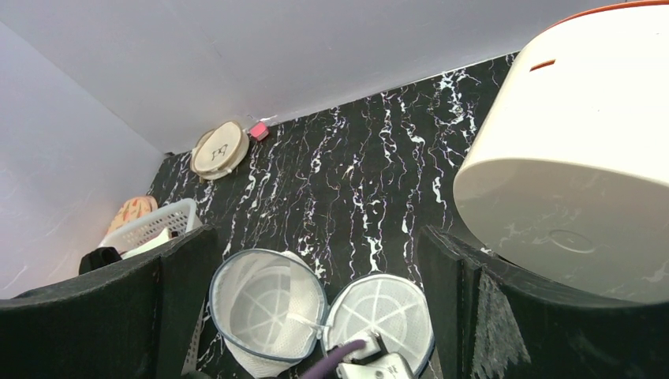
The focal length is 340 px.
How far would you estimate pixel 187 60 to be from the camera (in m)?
0.801

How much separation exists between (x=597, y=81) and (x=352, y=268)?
39.5cm

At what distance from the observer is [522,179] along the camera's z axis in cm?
27.5

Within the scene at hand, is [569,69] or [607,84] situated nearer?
[607,84]

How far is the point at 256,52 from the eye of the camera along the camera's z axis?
2.510 feet

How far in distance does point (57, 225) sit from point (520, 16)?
1.094 metres

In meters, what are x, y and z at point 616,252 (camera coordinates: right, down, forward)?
(0.237, 0.050, 0.284)

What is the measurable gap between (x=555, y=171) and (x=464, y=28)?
53.0 centimetres

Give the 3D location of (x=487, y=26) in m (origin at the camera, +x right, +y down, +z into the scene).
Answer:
(0.297, -0.323, 0.659)

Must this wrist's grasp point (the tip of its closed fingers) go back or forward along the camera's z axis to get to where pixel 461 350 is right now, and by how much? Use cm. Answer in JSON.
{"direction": "back", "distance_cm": 4.8}

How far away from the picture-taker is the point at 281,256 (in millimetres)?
496

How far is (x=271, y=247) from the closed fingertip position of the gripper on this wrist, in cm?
51.8

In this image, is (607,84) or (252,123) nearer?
(607,84)

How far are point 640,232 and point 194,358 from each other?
60.2 centimetres

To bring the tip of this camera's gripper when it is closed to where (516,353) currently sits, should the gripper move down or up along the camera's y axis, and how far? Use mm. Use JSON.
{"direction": "down", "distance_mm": 17}

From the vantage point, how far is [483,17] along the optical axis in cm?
64.8

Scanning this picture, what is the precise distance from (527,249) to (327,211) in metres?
0.352

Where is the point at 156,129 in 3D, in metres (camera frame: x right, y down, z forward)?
(-0.525, -0.186, 1.000)

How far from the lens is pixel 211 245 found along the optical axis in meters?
0.141

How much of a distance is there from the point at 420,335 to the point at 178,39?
30.32 inches

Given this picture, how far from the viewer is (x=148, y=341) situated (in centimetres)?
9.1

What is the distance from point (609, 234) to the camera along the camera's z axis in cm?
27.0

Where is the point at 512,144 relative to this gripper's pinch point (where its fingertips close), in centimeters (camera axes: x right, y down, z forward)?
(15.0, -5.6, 12.2)

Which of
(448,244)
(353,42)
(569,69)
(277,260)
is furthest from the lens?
(353,42)

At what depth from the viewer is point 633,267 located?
29.1cm

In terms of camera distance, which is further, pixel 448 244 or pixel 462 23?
pixel 462 23

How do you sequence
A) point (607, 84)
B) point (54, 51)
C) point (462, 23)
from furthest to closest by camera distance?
point (54, 51)
point (462, 23)
point (607, 84)
